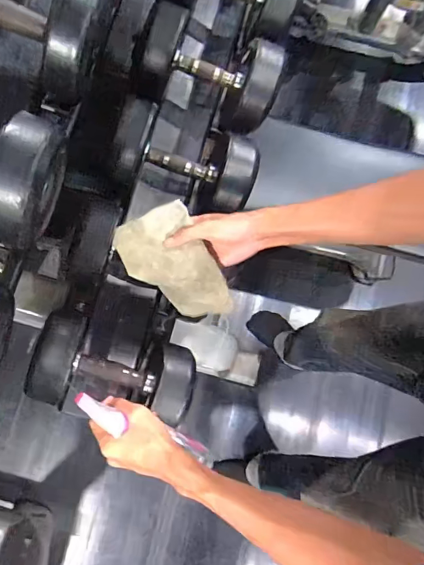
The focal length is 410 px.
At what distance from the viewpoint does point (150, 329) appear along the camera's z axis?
32.18 inches

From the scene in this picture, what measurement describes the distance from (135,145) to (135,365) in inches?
16.60

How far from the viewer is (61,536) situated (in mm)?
1158

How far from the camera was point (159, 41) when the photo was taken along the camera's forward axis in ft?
2.578

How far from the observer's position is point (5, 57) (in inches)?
21.91

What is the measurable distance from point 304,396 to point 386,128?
1073 millimetres

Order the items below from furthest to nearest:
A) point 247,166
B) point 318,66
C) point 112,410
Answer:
point 318,66 > point 247,166 > point 112,410

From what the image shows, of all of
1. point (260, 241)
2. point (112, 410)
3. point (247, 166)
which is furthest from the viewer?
point (247, 166)

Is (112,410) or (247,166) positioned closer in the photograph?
(112,410)

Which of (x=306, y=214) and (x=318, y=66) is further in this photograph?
(x=318, y=66)

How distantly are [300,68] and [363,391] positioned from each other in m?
1.188

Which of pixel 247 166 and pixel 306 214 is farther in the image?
pixel 247 166

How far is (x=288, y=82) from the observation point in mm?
1647

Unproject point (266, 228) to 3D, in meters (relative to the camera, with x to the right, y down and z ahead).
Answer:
(0.059, -0.067, 0.527)

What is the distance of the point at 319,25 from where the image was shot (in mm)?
1604

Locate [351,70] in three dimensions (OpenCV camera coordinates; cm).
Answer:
(49.6, -80.1, 169.0)

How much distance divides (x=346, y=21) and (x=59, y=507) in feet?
6.413

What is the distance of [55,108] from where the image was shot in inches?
21.83

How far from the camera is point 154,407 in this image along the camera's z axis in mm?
679

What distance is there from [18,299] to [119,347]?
243 mm

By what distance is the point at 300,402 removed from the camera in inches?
58.11

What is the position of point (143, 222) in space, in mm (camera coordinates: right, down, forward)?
(-92, -74, 505)

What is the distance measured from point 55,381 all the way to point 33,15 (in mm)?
520
